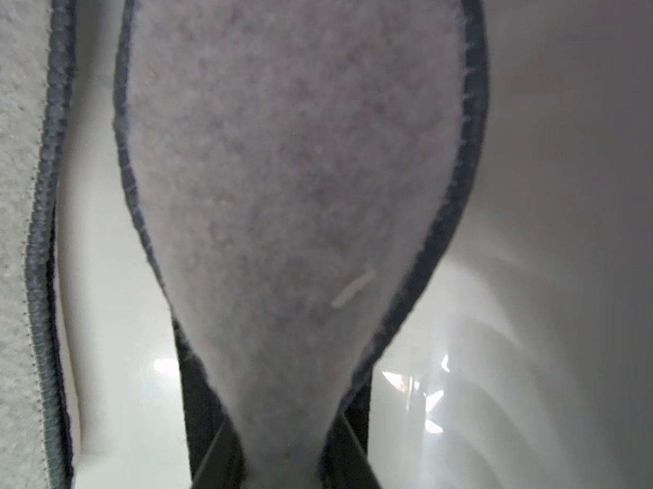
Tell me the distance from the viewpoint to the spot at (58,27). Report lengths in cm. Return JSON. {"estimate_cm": 8.6}
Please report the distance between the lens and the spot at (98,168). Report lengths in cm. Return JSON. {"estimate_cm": 10.7}
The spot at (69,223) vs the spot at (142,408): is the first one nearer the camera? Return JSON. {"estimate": true}
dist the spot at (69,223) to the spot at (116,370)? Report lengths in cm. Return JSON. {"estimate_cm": 5.6}
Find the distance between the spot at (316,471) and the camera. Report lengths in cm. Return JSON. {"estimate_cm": 7.3}
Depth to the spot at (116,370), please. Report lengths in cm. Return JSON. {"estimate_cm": 13.0}
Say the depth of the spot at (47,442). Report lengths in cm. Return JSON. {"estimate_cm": 12.3}
